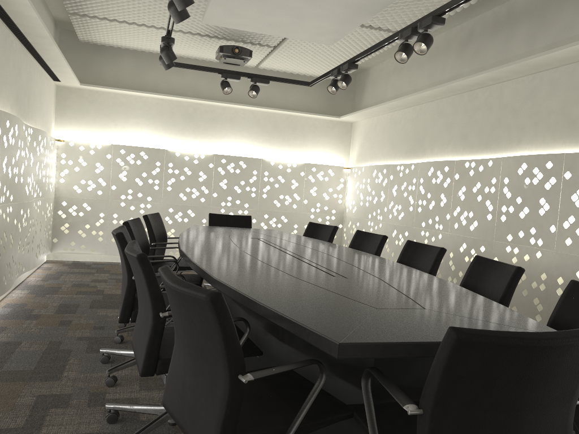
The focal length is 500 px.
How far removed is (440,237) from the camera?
15.4 ft

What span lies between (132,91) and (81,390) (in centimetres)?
418

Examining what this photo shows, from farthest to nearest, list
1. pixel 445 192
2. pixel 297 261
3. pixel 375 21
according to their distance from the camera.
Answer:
pixel 445 192
pixel 375 21
pixel 297 261

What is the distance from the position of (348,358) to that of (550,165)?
291cm

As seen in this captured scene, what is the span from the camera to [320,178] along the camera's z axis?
6760 millimetres

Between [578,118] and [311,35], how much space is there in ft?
6.20

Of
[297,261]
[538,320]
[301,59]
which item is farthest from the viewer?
[301,59]

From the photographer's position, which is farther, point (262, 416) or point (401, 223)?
point (401, 223)

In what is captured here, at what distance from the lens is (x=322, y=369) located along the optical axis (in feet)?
4.46

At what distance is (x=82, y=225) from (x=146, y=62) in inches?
81.8

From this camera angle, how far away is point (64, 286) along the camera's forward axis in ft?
14.9

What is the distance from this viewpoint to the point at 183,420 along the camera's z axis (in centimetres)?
141

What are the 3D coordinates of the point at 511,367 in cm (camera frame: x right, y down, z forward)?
(48, 32, 108)

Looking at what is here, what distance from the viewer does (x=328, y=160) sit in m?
6.78

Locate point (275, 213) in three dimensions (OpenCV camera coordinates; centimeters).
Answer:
(-18, -5, 645)

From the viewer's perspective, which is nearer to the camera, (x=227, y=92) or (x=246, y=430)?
(x=246, y=430)

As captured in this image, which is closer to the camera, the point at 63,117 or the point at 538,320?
the point at 538,320

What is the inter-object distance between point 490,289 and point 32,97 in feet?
13.8

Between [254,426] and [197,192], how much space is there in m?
5.15

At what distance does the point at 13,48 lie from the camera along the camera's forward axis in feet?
12.5

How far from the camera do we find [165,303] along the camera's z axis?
2.59 meters

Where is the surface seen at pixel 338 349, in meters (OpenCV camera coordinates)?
(0.12, 0.32, 1.21)

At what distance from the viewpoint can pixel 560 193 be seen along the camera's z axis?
3.32 meters
